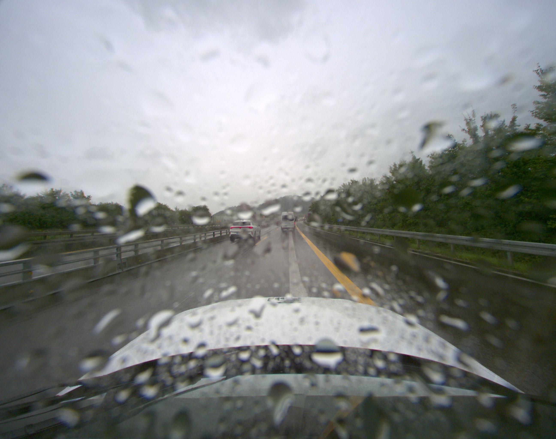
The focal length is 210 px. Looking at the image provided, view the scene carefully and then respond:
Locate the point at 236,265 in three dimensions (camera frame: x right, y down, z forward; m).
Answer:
(-3.00, 3.10, 13.81)

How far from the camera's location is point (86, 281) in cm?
545

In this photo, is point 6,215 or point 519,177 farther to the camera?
point 6,215

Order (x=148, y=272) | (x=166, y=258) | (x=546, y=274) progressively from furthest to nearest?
(x=166, y=258), (x=148, y=272), (x=546, y=274)

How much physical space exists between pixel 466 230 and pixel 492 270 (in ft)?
22.7

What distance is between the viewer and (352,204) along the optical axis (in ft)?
95.8

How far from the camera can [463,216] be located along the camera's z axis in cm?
1143

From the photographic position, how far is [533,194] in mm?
8481

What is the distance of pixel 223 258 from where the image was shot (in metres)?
13.8

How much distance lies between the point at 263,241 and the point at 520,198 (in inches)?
521

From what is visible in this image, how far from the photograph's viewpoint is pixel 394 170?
1911 centimetres

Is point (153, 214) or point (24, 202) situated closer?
point (24, 202)

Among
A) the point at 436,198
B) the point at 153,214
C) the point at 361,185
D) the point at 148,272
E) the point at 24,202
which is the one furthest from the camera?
the point at 153,214

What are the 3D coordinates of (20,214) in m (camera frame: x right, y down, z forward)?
(-36.72, -0.54, 29.17)

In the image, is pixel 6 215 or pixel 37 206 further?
pixel 37 206

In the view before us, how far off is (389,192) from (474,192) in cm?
915

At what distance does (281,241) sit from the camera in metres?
27.4

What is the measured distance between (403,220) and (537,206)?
9549mm

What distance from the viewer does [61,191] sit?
36080mm

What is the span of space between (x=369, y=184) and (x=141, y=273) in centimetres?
2428

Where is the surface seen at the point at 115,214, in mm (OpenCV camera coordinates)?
(-36012, -722, 44925)

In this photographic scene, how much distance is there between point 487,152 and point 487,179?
1.38 meters

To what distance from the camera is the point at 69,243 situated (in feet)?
39.1
